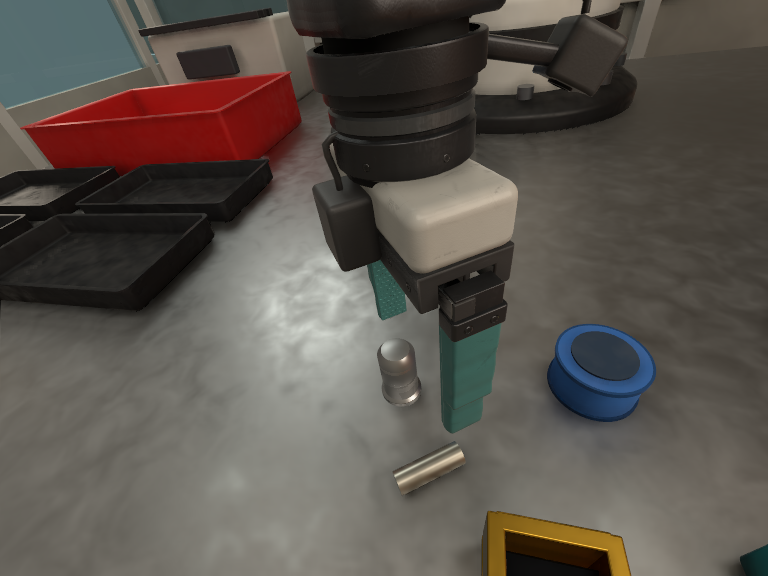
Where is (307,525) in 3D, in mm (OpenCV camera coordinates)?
(-84, 259, 380)

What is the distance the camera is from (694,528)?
0.34 m

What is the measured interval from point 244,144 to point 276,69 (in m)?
0.83

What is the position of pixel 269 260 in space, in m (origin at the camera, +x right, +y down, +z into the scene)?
(-0.256, -0.062, 0.778)

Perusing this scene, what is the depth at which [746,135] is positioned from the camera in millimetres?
940

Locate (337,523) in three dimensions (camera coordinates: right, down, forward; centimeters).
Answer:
(-5.0, 25.6, 37.8)

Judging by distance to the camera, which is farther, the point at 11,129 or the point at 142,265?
the point at 11,129

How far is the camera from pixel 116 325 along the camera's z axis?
2.216ft

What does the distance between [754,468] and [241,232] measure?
97.8cm

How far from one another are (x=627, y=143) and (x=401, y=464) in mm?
1088

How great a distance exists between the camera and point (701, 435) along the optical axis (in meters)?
0.40

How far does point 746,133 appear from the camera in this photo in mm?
949

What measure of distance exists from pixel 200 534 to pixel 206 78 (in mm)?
2169

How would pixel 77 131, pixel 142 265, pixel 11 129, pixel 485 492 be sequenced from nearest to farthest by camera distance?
pixel 485 492 → pixel 142 265 → pixel 77 131 → pixel 11 129

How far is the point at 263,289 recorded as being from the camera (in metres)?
0.70

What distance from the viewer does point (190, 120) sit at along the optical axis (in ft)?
3.67

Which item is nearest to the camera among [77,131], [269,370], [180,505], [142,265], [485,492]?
[485,492]

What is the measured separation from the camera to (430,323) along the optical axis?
1.893 feet

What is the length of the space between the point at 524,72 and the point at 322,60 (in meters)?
1.29

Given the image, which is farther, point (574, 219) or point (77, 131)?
point (77, 131)

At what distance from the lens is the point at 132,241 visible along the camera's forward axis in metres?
0.92

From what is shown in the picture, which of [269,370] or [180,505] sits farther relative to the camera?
[269,370]

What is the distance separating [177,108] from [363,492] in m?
1.94
